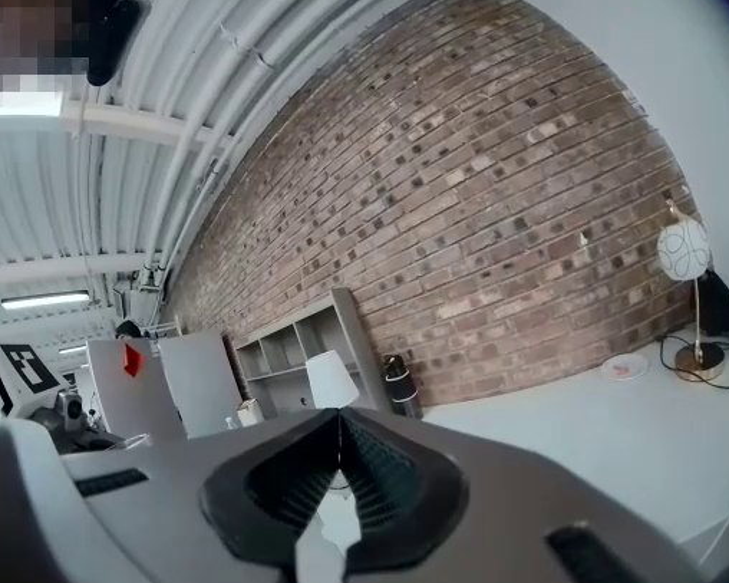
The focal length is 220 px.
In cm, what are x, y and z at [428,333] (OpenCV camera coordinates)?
(23.6, 15.4, 78.4)

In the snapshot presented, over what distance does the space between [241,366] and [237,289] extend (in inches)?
22.24

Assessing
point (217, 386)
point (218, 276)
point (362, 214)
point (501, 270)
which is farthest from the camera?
point (218, 276)

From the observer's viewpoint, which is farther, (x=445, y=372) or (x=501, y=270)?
(x=445, y=372)

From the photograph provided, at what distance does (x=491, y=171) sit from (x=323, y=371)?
2.809 ft

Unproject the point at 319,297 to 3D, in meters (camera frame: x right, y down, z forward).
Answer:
(-0.216, 0.030, 1.027)

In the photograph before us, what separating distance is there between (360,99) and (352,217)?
0.571m

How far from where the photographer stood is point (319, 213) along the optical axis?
3.236 feet

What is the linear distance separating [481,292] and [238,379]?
178.1 cm

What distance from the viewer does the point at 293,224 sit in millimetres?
1075

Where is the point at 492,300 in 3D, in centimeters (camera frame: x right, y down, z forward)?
(42.1, 2.8, 67.0)

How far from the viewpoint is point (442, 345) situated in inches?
29.98

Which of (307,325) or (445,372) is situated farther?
(307,325)

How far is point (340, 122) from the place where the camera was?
2.894 ft

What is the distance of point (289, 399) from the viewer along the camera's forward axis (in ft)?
3.935

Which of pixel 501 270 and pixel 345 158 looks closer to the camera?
pixel 501 270

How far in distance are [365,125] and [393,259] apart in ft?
1.989

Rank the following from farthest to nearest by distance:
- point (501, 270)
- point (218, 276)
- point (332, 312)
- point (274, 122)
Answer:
point (218, 276) → point (274, 122) → point (332, 312) → point (501, 270)

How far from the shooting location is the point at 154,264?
1782mm

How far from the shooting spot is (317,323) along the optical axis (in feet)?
3.298

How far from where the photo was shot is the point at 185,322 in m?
2.153

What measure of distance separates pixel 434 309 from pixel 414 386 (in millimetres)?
287

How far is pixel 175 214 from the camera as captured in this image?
137.0 centimetres
